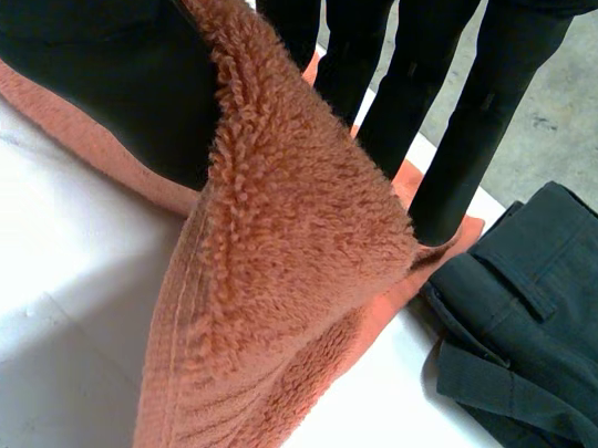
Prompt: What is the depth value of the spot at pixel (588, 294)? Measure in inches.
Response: 9.8

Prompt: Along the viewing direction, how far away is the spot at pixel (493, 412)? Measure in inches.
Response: 7.5

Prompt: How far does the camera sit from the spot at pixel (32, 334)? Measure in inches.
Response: 5.1

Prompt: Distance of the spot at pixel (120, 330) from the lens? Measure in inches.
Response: 5.7

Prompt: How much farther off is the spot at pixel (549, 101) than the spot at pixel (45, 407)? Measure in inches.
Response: 16.1

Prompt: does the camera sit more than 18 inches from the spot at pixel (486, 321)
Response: No

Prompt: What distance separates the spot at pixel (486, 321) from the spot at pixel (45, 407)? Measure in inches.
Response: 7.3

